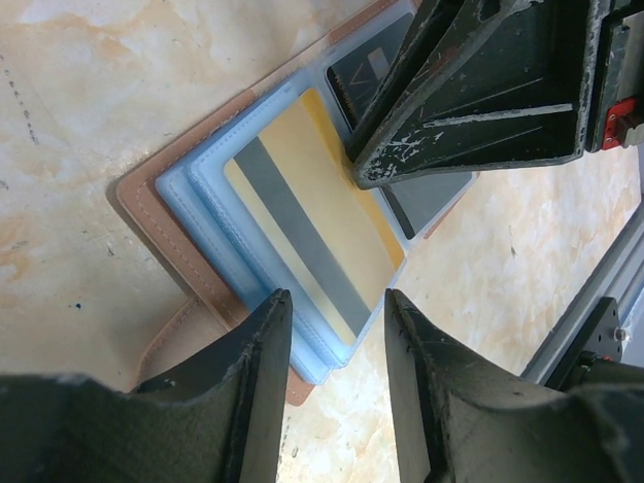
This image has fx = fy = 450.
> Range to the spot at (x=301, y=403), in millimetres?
Roughly 174 millimetres.
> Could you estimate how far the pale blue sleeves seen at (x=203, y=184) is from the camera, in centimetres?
It's 13.1 centimetres away.
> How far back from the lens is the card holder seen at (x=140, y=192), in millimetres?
About 132 millimetres from the camera.
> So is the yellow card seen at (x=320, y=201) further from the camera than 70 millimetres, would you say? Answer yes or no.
yes
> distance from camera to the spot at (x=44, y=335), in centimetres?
11.9 centimetres.
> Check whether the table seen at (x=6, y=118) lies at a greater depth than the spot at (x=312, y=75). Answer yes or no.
no
